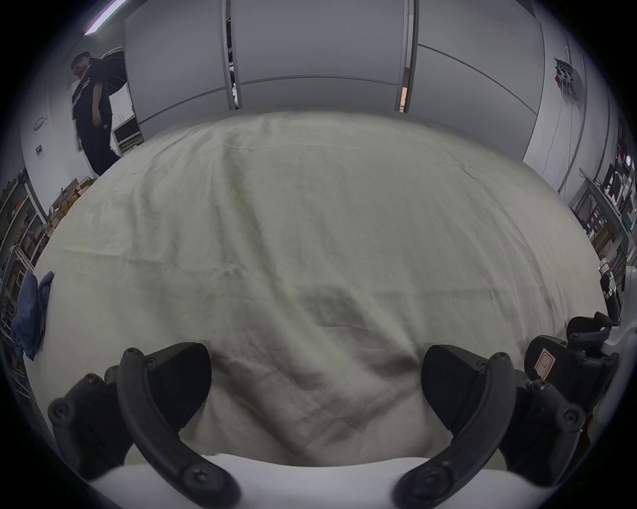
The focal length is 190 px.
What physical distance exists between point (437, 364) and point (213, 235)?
15.0cm

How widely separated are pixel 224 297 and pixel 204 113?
1438 millimetres

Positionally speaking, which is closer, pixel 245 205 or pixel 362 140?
pixel 245 205

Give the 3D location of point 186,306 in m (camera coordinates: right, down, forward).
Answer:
(-0.075, 0.029, 0.087)

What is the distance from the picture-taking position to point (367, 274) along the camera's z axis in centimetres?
10.2

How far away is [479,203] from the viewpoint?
6.11 inches

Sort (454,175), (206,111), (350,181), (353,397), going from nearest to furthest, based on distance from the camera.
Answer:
(353,397), (350,181), (454,175), (206,111)

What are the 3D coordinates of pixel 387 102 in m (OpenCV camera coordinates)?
(0.403, -0.899, 0.821)

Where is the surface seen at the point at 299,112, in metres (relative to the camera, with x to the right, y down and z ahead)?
(-0.051, -0.378, 0.401)

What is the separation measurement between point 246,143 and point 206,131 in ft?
0.73

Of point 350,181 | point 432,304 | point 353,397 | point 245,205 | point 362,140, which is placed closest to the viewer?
point 353,397

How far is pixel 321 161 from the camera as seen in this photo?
7.29 inches

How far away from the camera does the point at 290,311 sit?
8.8 cm

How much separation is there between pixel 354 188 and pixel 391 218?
0.04m

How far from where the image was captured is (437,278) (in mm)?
100

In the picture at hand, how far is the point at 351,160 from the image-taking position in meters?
0.19

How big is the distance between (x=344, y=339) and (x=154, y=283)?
0.407 ft

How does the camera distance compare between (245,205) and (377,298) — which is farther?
(245,205)

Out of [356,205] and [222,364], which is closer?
[222,364]

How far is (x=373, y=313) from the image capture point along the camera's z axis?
0.09 m

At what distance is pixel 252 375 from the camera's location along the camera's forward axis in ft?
0.23

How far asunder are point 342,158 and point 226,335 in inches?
7.81

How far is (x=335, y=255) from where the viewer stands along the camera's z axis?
0.11 metres
